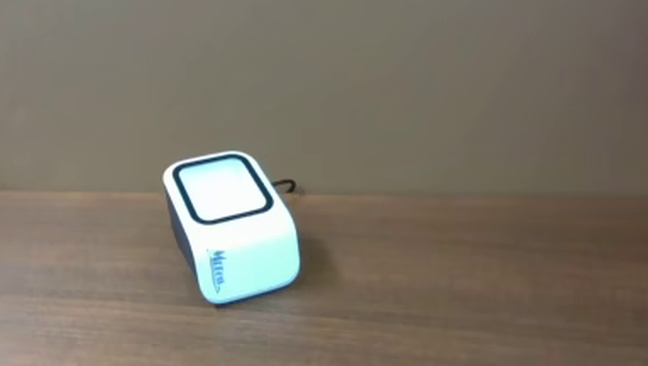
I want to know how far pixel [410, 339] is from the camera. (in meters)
About 0.402 m.
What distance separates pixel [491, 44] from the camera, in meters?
That's 0.564 m.
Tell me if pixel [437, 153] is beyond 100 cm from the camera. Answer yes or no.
no
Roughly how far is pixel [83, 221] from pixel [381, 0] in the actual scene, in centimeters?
Looks like 39.4 cm.
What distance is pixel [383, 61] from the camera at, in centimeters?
Its depth is about 57.8 cm.
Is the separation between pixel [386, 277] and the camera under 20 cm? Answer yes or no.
no
